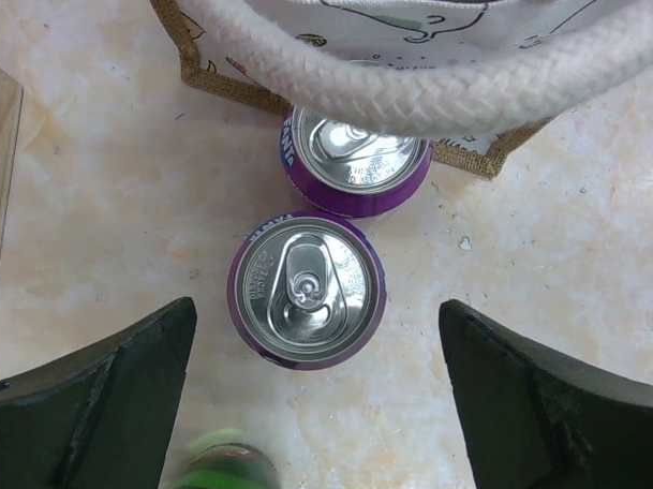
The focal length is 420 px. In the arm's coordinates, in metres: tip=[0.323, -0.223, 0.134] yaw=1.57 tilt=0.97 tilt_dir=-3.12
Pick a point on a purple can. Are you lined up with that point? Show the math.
Purple can: at (306, 286)
Where the gripper would land if lowered vertically: (318, 311)
Gap right in the image ≈ -0.005 m
Gap up in the image ≈ 0.010 m
Image right, in the arm's axes = (cos(yaw), sin(yaw)) = (cos(1.57), sin(1.57)) = (0.001, 1.000)
Image up, in the arm's axes = (-sin(yaw), cos(yaw)) = (-1.000, 0.001)
Move = gap right · image right + gap up · image up = -0.005 · (0.001, 1.000) + 0.010 · (-1.000, 0.001) = (-0.010, -0.005) m
Target = tip + move = (0.323, -0.223) + (-0.010, -0.005) = (0.313, -0.228) m
Distance to move = √((-0.010)² + (-0.005)²) = 0.011 m
Lined up (within 0.02 m)? 0.011 < 0.02, so yes
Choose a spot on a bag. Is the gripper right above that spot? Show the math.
Bag: at (479, 70)
Where the gripper would land if lowered vertically: (318, 311)
Gap right in the image ≈ 0.026 m
Gap up in the image ≈ 0.035 m
Image right, in the arm's axes = (cos(yaw), sin(yaw)) = (cos(1.57), sin(1.57)) = (0.001, 1.000)
Image up, in the arm's axes = (-sin(yaw), cos(yaw)) = (-1.000, 0.001)
Move = gap right · image right + gap up · image up = 0.026 · (0.001, 1.000) + 0.035 · (-1.000, 0.001) = (-0.035, 0.026) m
Target = tip + move = (0.323, -0.223) + (-0.035, 0.026) = (0.288, -0.197) m
Distance to move = √((-0.035)² + 0.026²) = 0.044 m
Lined up (within 0.02 m)? 0.044 ≥ 0.02, so no
